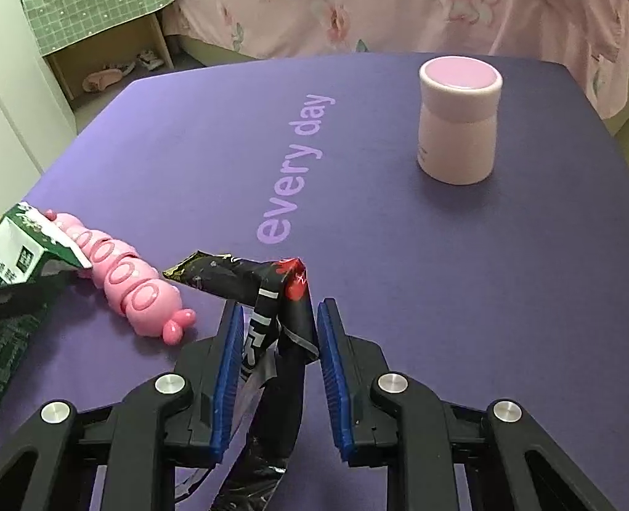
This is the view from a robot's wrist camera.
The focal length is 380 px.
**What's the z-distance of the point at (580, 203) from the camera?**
About 203 millimeters.

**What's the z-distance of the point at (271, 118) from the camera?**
About 308 millimeters.

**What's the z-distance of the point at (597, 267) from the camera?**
About 174 millimeters.

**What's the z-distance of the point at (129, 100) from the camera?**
About 396 millimeters.

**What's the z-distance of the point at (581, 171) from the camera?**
About 219 millimeters.

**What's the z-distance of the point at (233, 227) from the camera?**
About 235 millimeters.

